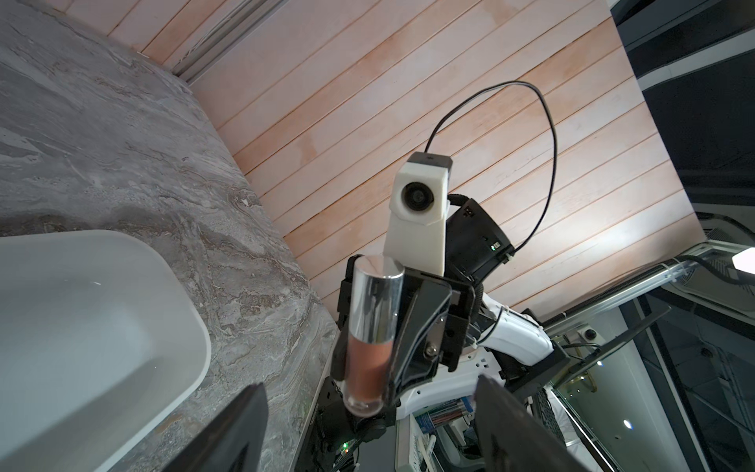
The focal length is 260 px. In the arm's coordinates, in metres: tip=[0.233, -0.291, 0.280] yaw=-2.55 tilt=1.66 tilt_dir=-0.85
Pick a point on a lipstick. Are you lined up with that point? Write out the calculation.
Lipstick: at (369, 339)
Going straight down, the gripper lands: below the image
Gap right in the image ≈ 0.000 m
Gap up in the image ≈ 0.028 m
Image right, in the arm's axes = (cos(yaw), sin(yaw)) = (cos(-2.55), sin(-2.55)) = (-0.830, -0.558)
Image up, in the arm's axes = (-sin(yaw), cos(yaw)) = (0.558, -0.830)
Move = gap right × image right + gap up × image up = 0.000 × (-0.830, -0.558) + 0.028 × (0.558, -0.830) = (0.016, -0.023) m
Goal = tip + move = (0.233, -0.291) + (0.016, -0.023) = (0.249, -0.314) m
Distance to move = √(0.016² + (-0.023)²) = 0.028 m
Lined up (within 0.02 m)? 0.028 ≥ 0.02, so no
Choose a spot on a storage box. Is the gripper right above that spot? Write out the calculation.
Storage box: at (102, 327)
Going straight down, the gripper lands: below the image
Gap right in the image ≈ -0.086 m
Gap up in the image ≈ 0.145 m
Image right, in the arm's axes = (cos(yaw), sin(yaw)) = (cos(-2.55), sin(-2.55)) = (-0.830, -0.558)
Image up, in the arm's axes = (-sin(yaw), cos(yaw)) = (0.558, -0.830)
Move = gap right × image right + gap up × image up = -0.086 × (-0.830, -0.558) + 0.145 × (0.558, -0.830) = (0.152, -0.072) m
Goal = tip + move = (0.233, -0.291) + (0.152, -0.072) = (0.385, -0.363) m
Distance to move = √(0.152² + (-0.072)²) = 0.168 m
Lined up (within 0.02 m)? 0.168 ≥ 0.02, so no
